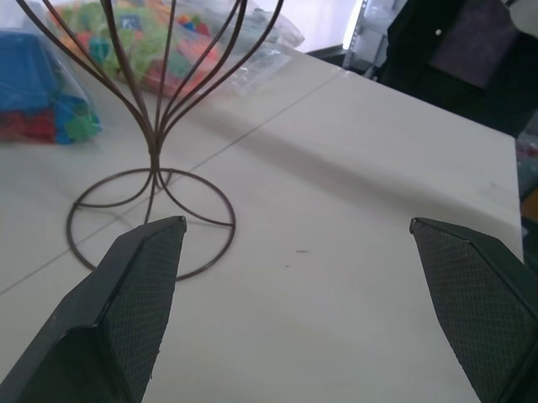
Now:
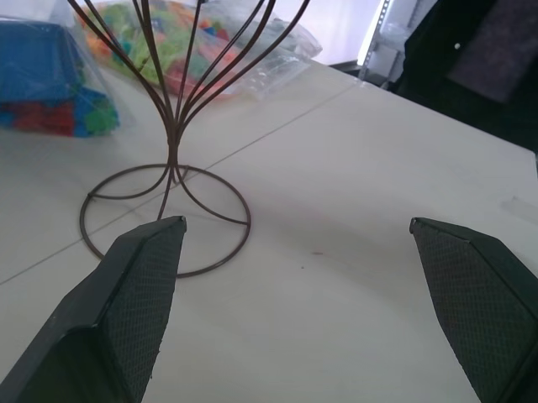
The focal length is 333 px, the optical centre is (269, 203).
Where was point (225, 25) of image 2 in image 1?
[205, 19]
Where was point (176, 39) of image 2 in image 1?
[155, 37]
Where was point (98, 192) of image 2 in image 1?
[83, 201]
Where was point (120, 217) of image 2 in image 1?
[107, 226]
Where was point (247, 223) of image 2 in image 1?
[232, 225]
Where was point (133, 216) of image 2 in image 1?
[120, 223]
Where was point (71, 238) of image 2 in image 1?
[59, 249]
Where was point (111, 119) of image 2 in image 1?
[92, 125]
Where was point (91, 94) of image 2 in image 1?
[70, 101]
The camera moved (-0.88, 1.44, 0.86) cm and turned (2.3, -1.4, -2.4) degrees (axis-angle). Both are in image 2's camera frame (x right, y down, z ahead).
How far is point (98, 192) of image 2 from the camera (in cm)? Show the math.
In image 1: (83, 201)
Lens distortion: small
Without the rotation = (83, 201) rotated by (-2.3, 1.4, 2.4) degrees = (93, 207)
Parallax in y = 207 - 192 = 15 px
Pixels from centre = 207 - 203 = 4 px
Depth = (focal length × move down - pixels from centre × move ahead) / parallax = (333 × 1.44 - 4 × 0.86) / 15 = (479.52 - 3.44) / 15 = 476.08 / 15 = 31.7 cm
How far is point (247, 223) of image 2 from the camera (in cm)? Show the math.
In image 1: (232, 225)
Lens distortion: small
Without the rotation = (232, 225) rotated by (-2.3, 1.4, 2.4) degrees = (239, 237)
Parallax in y = 237 - 223 = 14 px
Pixels from centre = 237 - 203 = 34 px
Depth = (focal length × move down - pixels from centre × move ahead) / parallax = (333 × 1.44 - 34 × 0.86) / 14 = (479.52 - 29.24) / 14 = 450.28 / 14 = 32.2 cm
